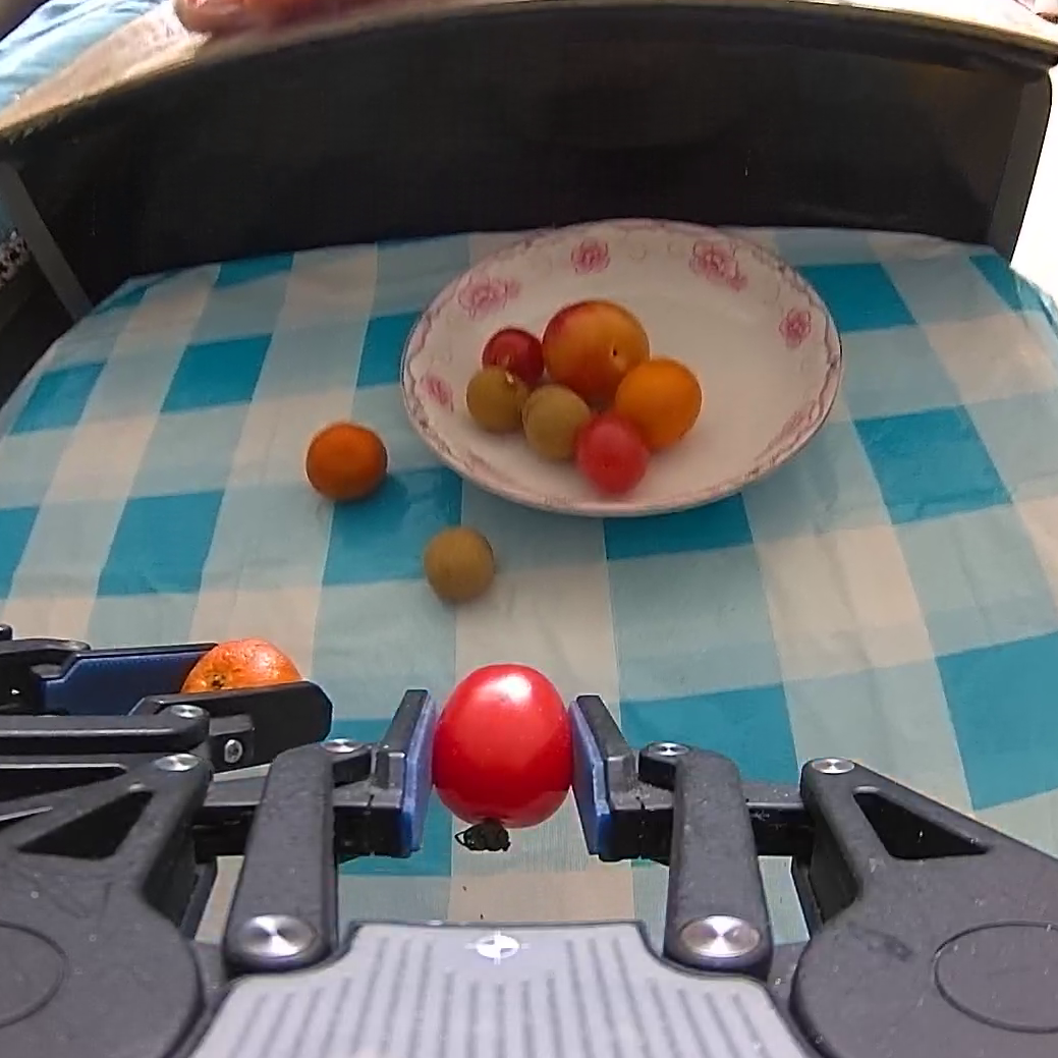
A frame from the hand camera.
> If both were identical tools, which would look smaller to this wrist camera, the red tomato at pixel (502, 745) or the small greenish-brown fruit at pixel (459, 564)?
the small greenish-brown fruit
> With a dark bar growing down from the image's top, would the red tomato at pixel (502, 745) stay uncovered longer than the small greenish-brown fruit at pixel (459, 564)?
yes
> With +z pointing forward from the camera, does the small greenish-brown fruit at pixel (459, 564) have the greater z coordinate compared with the red tomato at pixel (502, 745)?
yes
